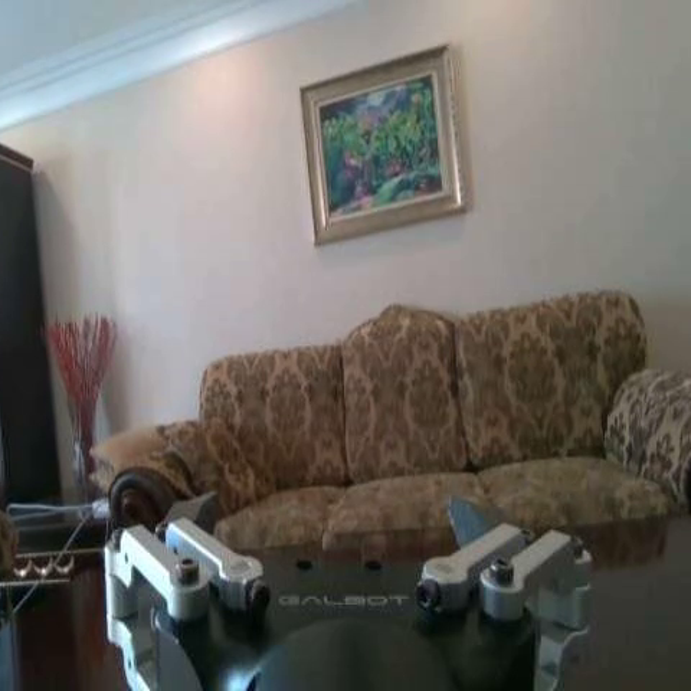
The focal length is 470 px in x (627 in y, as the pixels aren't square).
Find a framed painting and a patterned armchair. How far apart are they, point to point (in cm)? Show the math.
Framed painting: pixel (380, 123), depth: about 245.4 cm
Patterned armchair: pixel (527, 411), depth: about 195.4 cm
Offset in the image plane: about 121.2 cm
Depth offset = 245.4 - 195.4 = 50.0 cm
Distance = sqrt(offset in the image plane^2 + depth offset^2) = sqrt(121.2^2 + 50.0^2) = 131.1 cm
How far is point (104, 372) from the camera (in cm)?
276.9
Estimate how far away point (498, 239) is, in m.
2.334
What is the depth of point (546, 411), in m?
1.934
